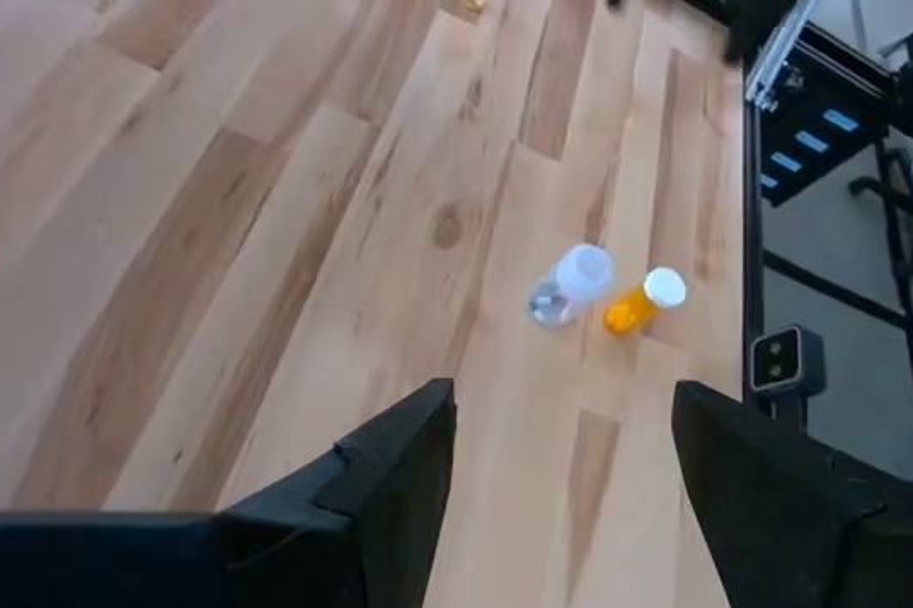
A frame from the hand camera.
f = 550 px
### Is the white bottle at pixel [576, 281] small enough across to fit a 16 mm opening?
no

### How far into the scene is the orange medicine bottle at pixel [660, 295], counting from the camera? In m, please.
0.347 m

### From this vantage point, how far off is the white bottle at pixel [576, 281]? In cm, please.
33.2 cm

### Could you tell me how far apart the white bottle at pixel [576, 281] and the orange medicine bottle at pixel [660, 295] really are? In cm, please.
5.7 cm

